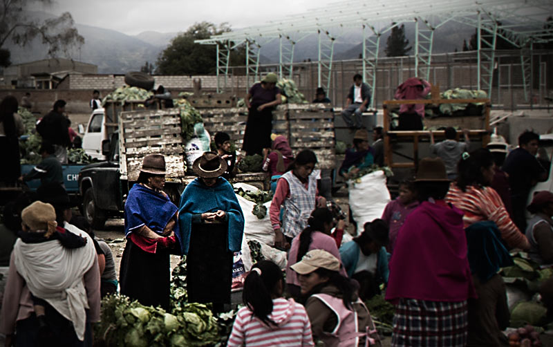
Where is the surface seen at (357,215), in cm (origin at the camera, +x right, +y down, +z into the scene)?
(125, 64, 1006)

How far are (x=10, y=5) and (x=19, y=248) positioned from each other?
1462 inches

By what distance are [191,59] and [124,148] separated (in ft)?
221

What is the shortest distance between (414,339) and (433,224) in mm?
764

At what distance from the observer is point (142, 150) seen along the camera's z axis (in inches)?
396

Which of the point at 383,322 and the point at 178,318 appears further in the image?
the point at 383,322

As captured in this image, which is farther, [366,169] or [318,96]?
[318,96]

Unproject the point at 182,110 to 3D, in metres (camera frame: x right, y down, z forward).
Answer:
(-1.57, -1.04, 10.91)

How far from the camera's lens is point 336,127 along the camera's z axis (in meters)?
14.2

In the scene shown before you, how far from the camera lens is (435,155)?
10828mm

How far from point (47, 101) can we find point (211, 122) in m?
29.0

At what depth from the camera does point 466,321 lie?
14.3 ft

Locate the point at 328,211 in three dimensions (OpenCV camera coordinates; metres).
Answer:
(0.49, 0.35, 6.15)

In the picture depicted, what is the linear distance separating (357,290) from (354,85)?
32.6 feet

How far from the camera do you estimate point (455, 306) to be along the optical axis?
13.8 feet

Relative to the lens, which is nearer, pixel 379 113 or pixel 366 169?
pixel 366 169

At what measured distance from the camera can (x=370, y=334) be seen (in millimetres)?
4715

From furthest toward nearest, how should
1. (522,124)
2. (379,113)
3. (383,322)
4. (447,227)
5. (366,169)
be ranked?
(379,113) > (522,124) > (366,169) > (383,322) > (447,227)

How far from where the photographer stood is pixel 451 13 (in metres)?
21.2

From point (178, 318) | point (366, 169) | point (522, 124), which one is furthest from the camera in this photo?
point (522, 124)

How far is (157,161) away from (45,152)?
561cm

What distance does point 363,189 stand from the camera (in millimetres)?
10016

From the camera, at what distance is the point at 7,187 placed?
31.9ft
